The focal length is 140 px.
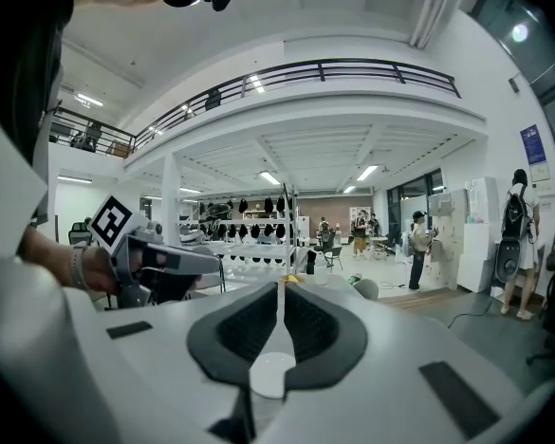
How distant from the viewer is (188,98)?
2038 millimetres

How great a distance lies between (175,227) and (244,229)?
1248 mm

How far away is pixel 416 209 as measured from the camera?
3118 millimetres

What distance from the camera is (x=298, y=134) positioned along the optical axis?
2.29m

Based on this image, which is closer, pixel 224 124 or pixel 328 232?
pixel 224 124

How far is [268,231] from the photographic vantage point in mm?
2416

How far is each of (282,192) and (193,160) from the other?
2.60 m

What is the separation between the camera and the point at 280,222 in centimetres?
171.7

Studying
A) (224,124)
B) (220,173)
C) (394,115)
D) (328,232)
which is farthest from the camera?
(328,232)

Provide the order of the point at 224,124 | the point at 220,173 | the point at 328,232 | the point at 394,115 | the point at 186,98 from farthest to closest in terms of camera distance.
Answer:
the point at 328,232 > the point at 220,173 > the point at 186,98 > the point at 224,124 > the point at 394,115

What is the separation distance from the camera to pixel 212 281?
1.64 m

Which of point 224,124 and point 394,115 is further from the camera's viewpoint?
point 224,124

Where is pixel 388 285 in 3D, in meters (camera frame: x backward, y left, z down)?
(-2.481, -2.370, 1.404)

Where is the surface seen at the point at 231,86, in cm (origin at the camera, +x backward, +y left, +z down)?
(-186.0, 85.8, -238.5)

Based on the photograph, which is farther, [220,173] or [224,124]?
[220,173]

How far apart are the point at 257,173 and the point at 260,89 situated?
250.1cm

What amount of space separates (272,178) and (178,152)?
2.35 m

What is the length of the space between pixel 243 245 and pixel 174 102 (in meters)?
3.31

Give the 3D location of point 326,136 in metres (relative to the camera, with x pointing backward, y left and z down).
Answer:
(-2.276, -0.906, -1.577)

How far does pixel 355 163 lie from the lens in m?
3.27

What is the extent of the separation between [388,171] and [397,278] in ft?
8.58

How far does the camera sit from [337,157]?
3.16m

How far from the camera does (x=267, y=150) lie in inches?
105.80
